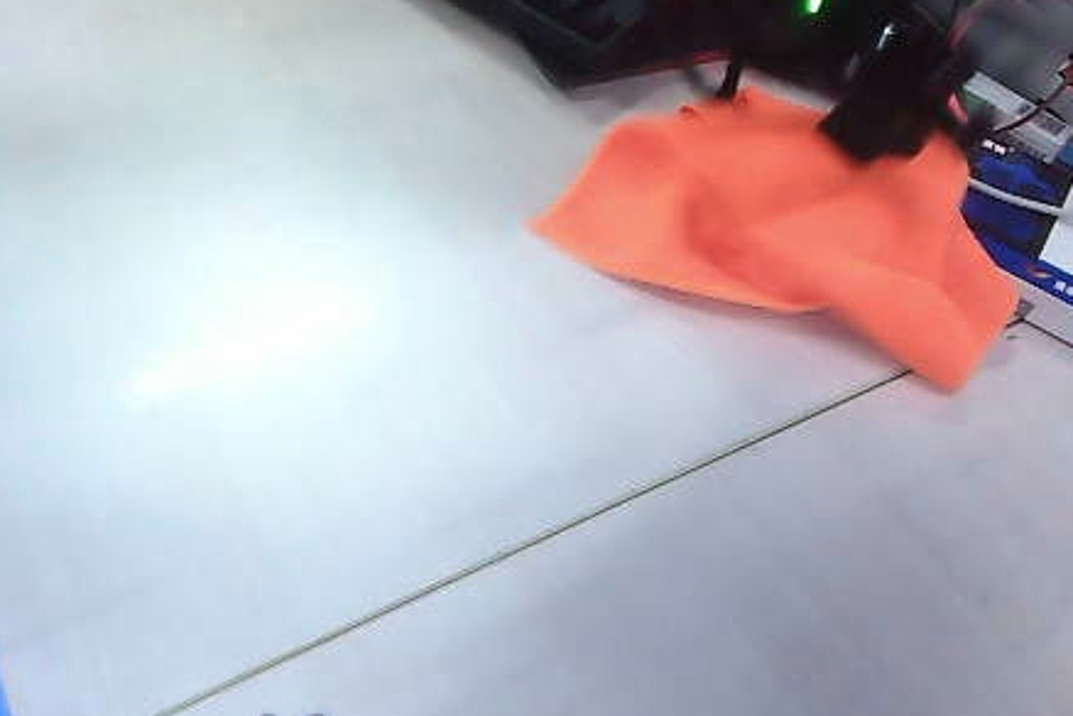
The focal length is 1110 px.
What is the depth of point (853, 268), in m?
0.523
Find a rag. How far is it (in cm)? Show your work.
Pixel: (772, 217)
Edges: (598, 147), (1012, 285)
Apparent size = √((1012 - 598)² + (285 - 147)²) = 436 px
Actual size ≈ 21.1 cm
Depth = focal length × actual size / apparent size = 1110 × 21.1 / 436 = 53.7 cm
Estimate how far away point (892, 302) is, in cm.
51.7
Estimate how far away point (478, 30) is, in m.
0.669
